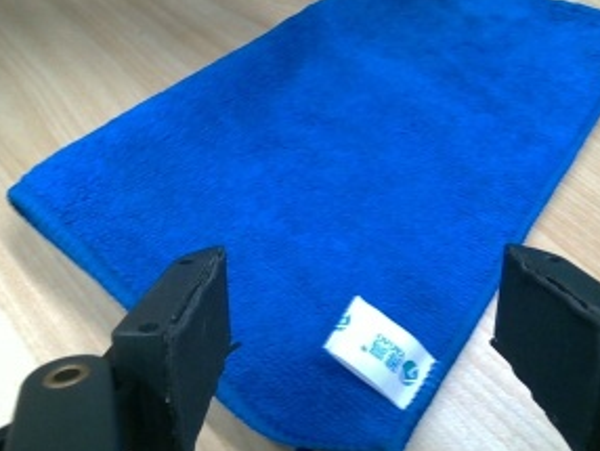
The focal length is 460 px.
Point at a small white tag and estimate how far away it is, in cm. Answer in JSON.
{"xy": [376, 349], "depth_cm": 14.2}
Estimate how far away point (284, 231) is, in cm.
17.6
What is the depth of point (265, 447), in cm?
13.7
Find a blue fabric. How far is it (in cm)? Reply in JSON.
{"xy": [357, 154], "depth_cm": 20.2}
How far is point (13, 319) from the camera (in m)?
0.15
